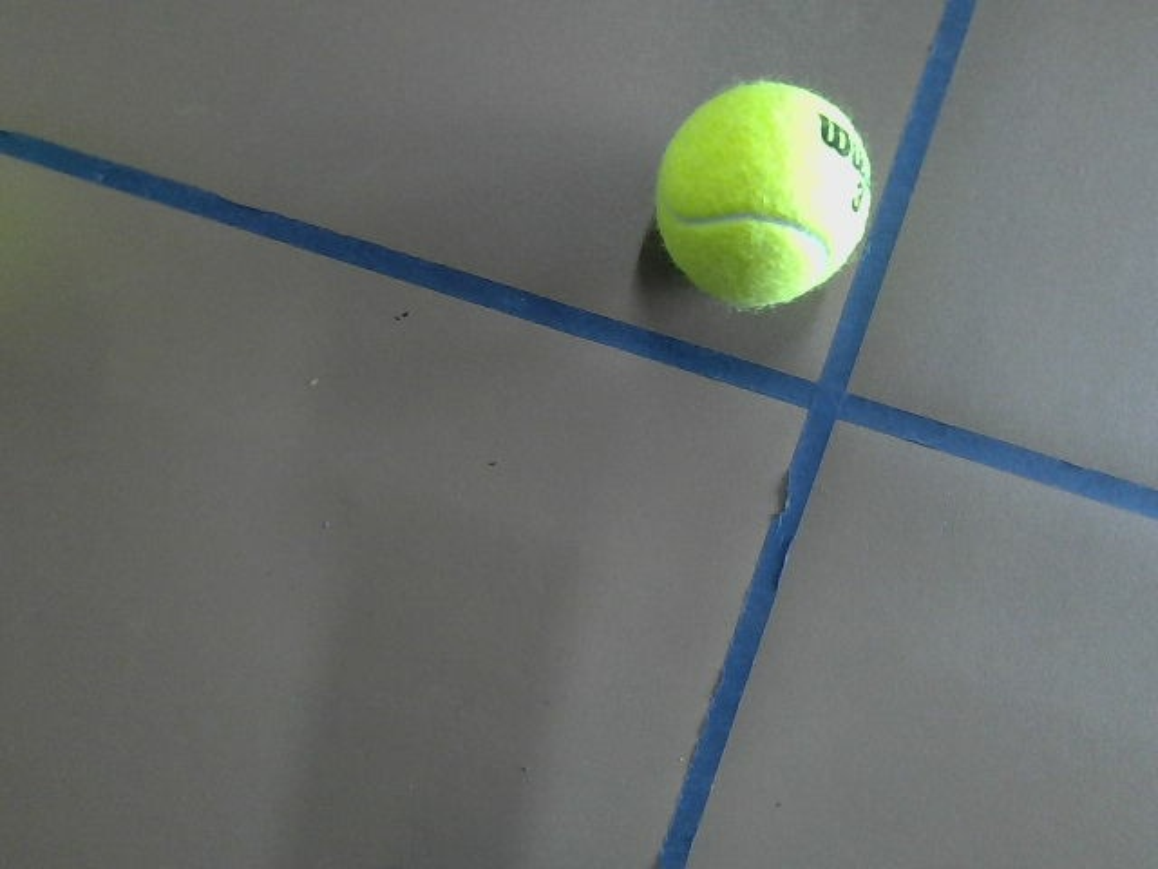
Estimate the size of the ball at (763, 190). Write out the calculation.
Actual size ≈ 6.7 cm
Endpoints: (763, 82), (763, 306)
Apparent size = 306 - 82 = 224 px
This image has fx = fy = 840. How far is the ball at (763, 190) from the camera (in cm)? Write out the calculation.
Depth = focal length × actual size / apparent size = 840 × 6.7 / 224 = 25.1 cm
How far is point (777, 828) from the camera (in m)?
0.31
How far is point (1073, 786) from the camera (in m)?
0.30
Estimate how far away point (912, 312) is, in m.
0.30
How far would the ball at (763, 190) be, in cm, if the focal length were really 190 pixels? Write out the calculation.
Depth = focal length × actual size / apparent size = 190 × 6.7 / 224 = 5.7 cm
